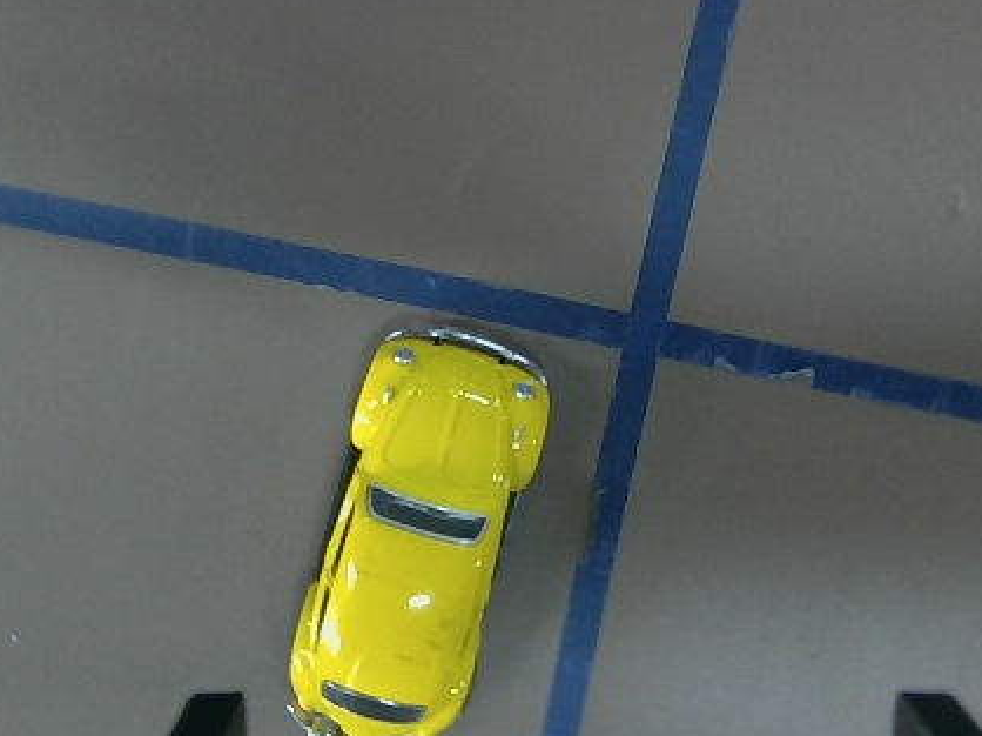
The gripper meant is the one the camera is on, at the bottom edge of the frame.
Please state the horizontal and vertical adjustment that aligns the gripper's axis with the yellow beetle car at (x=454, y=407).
0.018 m left / 0.029 m up
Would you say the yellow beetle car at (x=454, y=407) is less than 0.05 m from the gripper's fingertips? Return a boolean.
False
